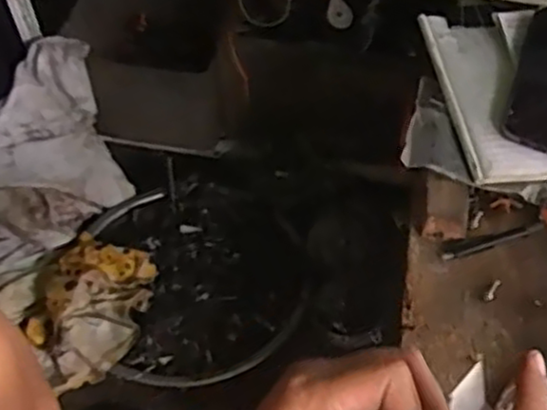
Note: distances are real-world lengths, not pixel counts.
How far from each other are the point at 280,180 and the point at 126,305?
0.872 feet

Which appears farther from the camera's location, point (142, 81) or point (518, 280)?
point (142, 81)

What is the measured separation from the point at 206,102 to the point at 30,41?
233mm

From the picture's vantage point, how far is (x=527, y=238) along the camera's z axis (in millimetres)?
640

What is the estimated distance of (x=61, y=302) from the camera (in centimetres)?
89.7

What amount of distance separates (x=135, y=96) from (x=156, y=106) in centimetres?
3.1

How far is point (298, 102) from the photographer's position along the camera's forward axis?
1013 mm

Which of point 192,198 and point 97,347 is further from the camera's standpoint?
point 192,198

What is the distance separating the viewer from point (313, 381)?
295mm

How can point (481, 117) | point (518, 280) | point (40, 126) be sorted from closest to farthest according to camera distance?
point (518, 280)
point (481, 117)
point (40, 126)

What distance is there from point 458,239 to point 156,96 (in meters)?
0.513

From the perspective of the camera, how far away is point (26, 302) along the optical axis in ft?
3.191

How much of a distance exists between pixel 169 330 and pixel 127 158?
16.71 inches

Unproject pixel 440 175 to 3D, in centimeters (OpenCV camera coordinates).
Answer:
(15.3, -2.8, 64.9)

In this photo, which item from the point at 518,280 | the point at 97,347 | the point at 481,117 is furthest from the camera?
the point at 97,347

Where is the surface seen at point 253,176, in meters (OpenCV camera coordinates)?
(-0.026, -0.040, 1.024)

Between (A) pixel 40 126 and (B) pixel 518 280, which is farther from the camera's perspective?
(A) pixel 40 126

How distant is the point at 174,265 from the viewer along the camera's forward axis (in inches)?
36.69

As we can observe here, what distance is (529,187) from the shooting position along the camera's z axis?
0.658m

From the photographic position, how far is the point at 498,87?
69.4 cm

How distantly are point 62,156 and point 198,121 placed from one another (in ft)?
0.594

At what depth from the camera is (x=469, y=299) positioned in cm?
61.3

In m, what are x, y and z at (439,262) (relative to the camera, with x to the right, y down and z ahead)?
(0.149, 0.052, 0.635)
